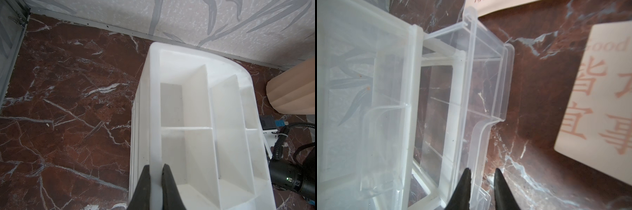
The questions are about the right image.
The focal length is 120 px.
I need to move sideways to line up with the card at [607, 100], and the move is 9.0 centimetres to the right.
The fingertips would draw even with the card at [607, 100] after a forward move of 1.5 centimetres.
